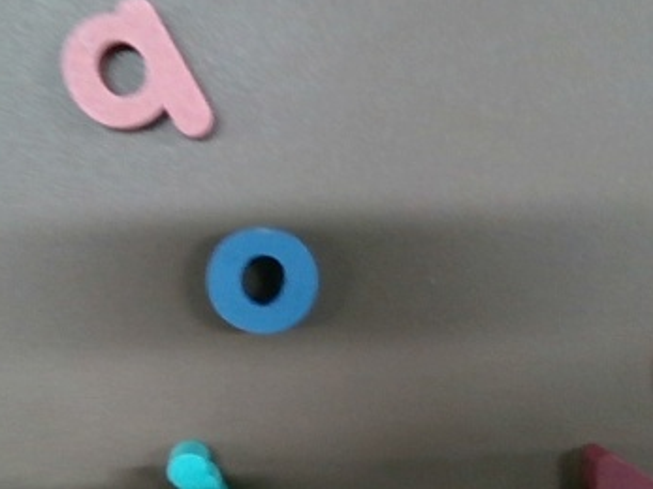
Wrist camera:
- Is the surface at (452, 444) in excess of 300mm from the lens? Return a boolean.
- False
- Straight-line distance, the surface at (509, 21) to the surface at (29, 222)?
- 121mm.
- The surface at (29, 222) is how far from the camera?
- 164mm.
